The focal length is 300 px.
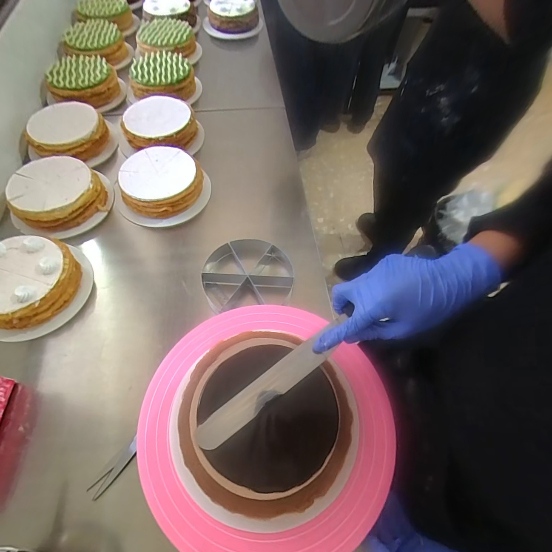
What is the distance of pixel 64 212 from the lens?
2.014 ft

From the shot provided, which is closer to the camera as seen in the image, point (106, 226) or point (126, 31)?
point (106, 226)

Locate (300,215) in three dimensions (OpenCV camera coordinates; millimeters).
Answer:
(56, -131, 697)

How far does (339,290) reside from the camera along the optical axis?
1.042 ft

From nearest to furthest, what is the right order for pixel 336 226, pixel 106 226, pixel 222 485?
pixel 222 485, pixel 106 226, pixel 336 226

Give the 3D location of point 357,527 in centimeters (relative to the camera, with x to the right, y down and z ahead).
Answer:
(8.3, 25.7, 28.9)

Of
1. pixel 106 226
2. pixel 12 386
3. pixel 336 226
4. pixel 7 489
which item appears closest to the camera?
pixel 7 489

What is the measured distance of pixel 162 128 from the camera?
2.662 feet

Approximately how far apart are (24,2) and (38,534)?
4.274 feet

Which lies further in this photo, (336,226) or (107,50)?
(336,226)

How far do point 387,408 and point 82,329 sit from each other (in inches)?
20.34

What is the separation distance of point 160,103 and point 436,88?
25.96 inches

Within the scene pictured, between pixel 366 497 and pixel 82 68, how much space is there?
1.177m

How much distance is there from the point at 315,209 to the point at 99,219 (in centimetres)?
119.0

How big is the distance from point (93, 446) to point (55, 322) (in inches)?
9.32

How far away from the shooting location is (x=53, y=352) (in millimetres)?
508

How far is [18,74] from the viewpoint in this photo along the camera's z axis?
0.833 metres

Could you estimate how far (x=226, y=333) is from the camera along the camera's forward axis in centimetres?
40.1

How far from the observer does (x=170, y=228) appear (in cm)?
66.9

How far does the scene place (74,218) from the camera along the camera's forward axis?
2.085 ft

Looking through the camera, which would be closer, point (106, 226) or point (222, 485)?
point (222, 485)

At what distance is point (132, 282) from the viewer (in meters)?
0.585

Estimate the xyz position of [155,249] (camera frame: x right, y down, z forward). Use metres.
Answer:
(-0.246, -0.051, 0.626)
